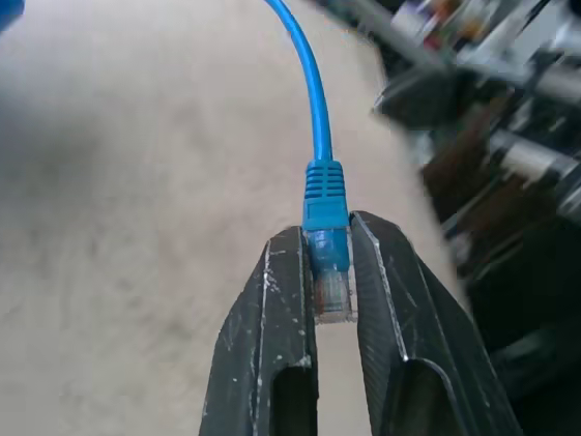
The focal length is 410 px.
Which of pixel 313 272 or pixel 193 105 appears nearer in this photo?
pixel 313 272

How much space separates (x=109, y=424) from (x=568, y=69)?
192 millimetres

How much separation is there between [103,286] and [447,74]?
0.15 metres

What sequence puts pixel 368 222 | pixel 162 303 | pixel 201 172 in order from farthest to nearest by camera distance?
pixel 201 172 → pixel 162 303 → pixel 368 222

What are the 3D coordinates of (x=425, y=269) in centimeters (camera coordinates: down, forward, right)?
(0.9, 7.4, 2.4)

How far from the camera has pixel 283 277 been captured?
0.07m

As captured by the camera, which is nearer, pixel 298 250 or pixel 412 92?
pixel 298 250

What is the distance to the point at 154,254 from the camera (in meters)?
0.16

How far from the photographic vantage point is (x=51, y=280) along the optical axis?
0.431 ft

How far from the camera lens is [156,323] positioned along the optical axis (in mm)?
142

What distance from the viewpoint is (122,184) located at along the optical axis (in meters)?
0.17

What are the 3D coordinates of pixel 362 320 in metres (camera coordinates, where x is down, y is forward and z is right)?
(0.020, 0.079, 0.014)

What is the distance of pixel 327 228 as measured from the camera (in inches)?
3.64

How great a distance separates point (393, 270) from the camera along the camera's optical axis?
0.07 meters

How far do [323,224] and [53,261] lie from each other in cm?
9.7

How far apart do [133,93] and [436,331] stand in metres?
0.20

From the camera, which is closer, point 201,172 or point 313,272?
point 313,272

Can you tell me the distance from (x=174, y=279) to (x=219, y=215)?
43 millimetres

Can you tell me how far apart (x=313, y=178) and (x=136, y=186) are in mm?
103

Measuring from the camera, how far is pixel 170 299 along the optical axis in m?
0.15

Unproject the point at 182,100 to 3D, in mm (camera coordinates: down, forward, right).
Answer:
(-66, 230, -61)

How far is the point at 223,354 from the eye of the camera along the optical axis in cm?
6.4

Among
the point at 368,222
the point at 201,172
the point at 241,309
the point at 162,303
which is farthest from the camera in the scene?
the point at 201,172
